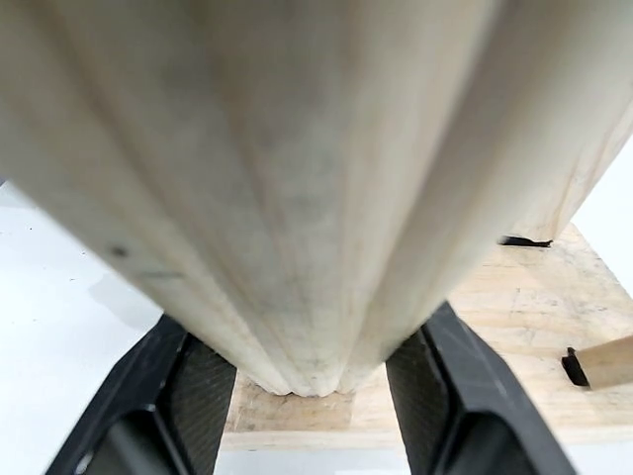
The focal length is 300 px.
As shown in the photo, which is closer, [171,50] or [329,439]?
[171,50]

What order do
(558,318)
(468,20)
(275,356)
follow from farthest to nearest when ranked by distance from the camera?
(558,318) → (275,356) → (468,20)

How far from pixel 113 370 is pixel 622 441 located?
0.17 meters

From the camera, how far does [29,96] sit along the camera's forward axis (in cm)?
3.1

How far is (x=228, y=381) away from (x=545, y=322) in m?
0.14

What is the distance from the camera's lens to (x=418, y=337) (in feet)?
0.20

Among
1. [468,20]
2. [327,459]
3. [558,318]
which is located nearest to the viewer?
[468,20]

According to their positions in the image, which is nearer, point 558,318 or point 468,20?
point 468,20

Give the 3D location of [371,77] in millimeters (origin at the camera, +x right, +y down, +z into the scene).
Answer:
(6, -18, 30)

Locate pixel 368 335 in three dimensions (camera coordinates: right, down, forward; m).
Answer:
(0.012, 0.017, 0.065)

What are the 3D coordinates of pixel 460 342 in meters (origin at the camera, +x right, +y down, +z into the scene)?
(0.030, 0.017, 0.060)

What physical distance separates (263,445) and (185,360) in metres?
0.06

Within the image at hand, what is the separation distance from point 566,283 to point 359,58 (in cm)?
17.9

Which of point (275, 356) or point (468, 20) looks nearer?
point (468, 20)

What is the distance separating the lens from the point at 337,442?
103 millimetres

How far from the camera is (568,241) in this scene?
174mm

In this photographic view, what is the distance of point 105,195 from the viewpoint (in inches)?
1.51

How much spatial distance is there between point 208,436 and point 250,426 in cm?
4.2

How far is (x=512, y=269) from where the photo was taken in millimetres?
160

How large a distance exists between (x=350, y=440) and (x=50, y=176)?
0.358 feet

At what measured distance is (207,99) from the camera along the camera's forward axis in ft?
0.10

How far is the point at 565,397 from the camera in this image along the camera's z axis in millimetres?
118

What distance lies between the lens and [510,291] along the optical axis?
150 mm
